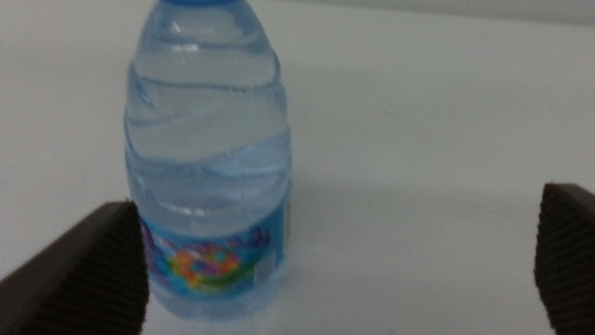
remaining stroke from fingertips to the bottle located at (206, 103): 96 millimeters
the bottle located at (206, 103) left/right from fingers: 44 millimeters left
